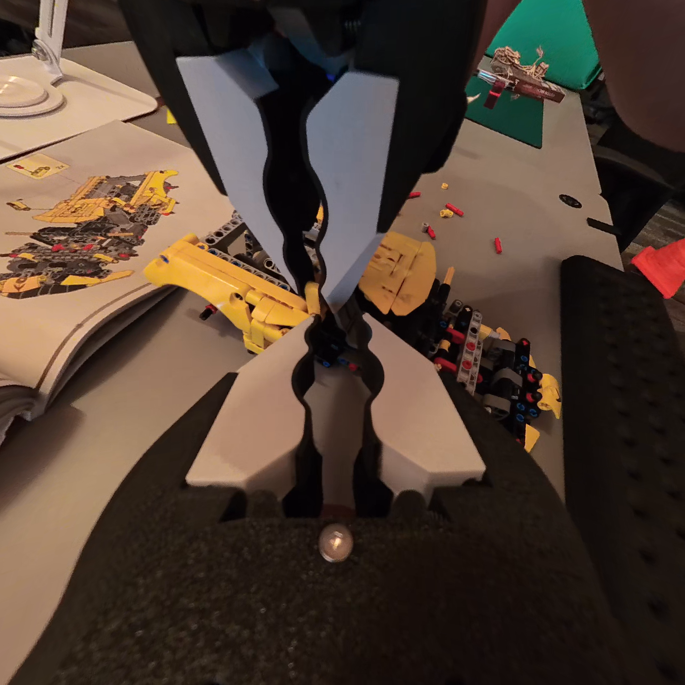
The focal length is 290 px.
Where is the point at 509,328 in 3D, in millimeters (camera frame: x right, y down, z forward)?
(145, -13, 250)

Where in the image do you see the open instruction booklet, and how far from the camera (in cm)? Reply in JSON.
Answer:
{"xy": [92, 223], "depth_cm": 21.5}

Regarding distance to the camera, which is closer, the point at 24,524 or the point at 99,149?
the point at 24,524

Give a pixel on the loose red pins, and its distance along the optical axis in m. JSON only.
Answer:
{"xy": [453, 209], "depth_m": 0.337}

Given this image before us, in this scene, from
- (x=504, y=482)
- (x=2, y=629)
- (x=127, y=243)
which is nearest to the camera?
(x=504, y=482)

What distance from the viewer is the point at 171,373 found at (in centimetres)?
17.1

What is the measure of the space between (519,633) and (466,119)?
719mm

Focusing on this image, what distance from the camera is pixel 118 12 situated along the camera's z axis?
236.9cm

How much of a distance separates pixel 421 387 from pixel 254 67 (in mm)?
107

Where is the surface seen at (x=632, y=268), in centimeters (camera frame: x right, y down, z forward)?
(179.4, -45.6, 177.9)

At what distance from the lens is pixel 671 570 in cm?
14.5

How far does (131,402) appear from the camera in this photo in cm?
15.7

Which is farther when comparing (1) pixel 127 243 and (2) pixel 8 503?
(1) pixel 127 243

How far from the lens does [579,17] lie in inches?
32.19

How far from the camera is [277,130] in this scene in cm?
9.0

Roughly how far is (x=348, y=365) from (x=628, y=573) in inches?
6.80

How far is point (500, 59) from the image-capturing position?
0.86m

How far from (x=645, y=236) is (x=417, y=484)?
3.14 m

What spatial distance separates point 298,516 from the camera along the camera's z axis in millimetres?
143
